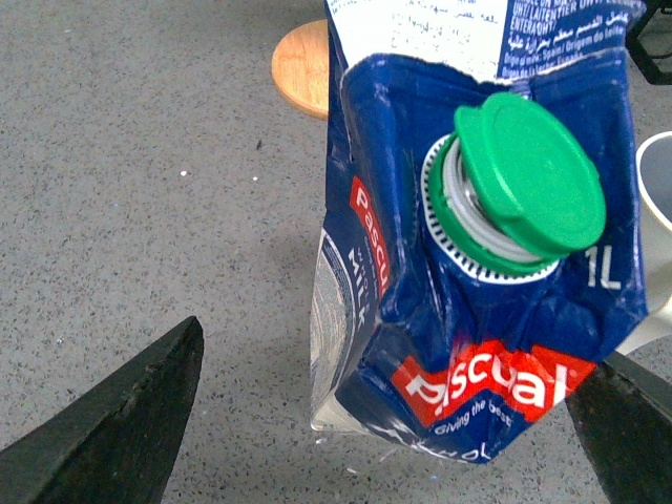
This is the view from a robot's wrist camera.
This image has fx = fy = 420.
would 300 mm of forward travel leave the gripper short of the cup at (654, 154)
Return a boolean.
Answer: False
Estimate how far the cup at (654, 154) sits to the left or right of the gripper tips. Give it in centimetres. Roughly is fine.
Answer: 16 right
